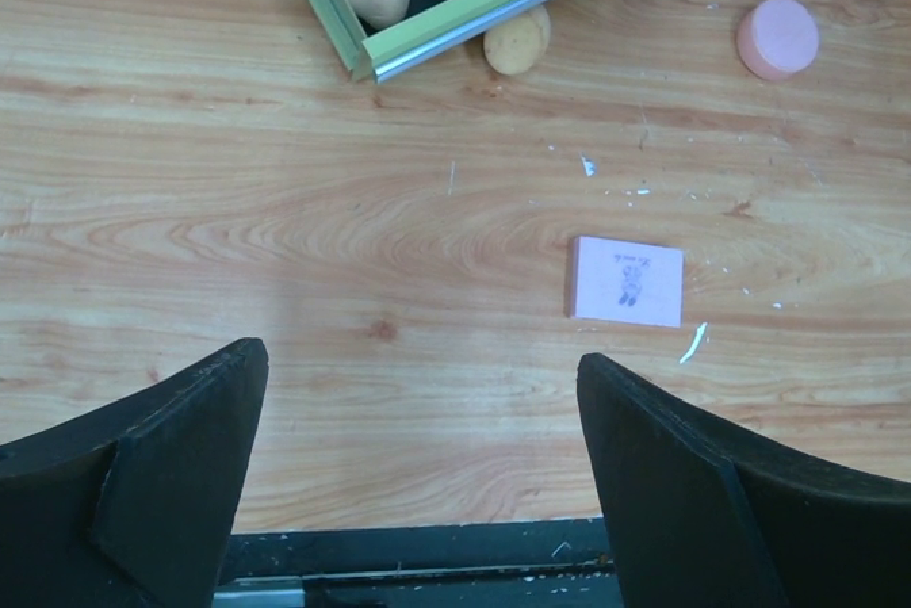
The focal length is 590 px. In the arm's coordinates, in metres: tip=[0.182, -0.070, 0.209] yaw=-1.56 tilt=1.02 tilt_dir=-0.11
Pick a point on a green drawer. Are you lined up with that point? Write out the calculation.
Green drawer: at (390, 52)
Going straight down, the gripper lands at: (358, 364)
Error right in the picture ≈ 0.005 m
Error up in the picture ≈ 0.157 m
Picture right, in the arm's axes = (cos(yaw), sin(yaw)) = (cos(-1.56), sin(-1.56)) = (0.011, -1.000)
Picture up, in the arm's axes = (-sin(yaw), cos(yaw)) = (1.000, 0.011)
Move = error right · picture right + error up · picture up = 0.005 · (0.011, -1.000) + 0.157 · (1.000, 0.011) = (0.157, -0.003) m
Goal = tip + move = (0.182, -0.070) + (0.157, -0.003) = (0.339, -0.073) m
Length of the move = √(0.157² + (-0.003)²) = 0.157 m
Lined up (within 0.02 m)? 0.157 ≥ 0.02, so no
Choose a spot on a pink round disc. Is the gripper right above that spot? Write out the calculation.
Pink round disc: at (777, 38)
Going straight down, the gripper lands at: (358, 364)
Error right in the picture ≈ 0.281 m
Error up in the picture ≈ 0.229 m
Picture right, in the arm's axes = (cos(yaw), sin(yaw)) = (cos(-1.56), sin(-1.56)) = (0.011, -1.000)
Picture up, in the arm's axes = (-sin(yaw), cos(yaw)) = (1.000, 0.011)
Move = error right · picture right + error up · picture up = 0.281 · (0.011, -1.000) + 0.229 · (1.000, 0.011) = (0.232, -0.278) m
Goal = tip + move = (0.182, -0.070) + (0.232, -0.278) = (0.414, -0.348) m
Length of the move = √(0.232² + (-0.278)²) = 0.362 m
Lined up (within 0.02 m)? 0.362 ≥ 0.02, so no
